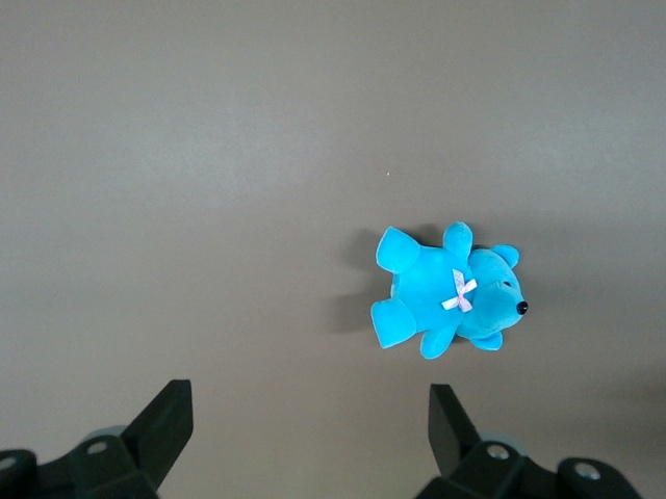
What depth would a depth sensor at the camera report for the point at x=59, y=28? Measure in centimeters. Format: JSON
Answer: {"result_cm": 50.8}
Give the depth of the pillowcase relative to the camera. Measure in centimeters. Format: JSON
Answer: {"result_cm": null}
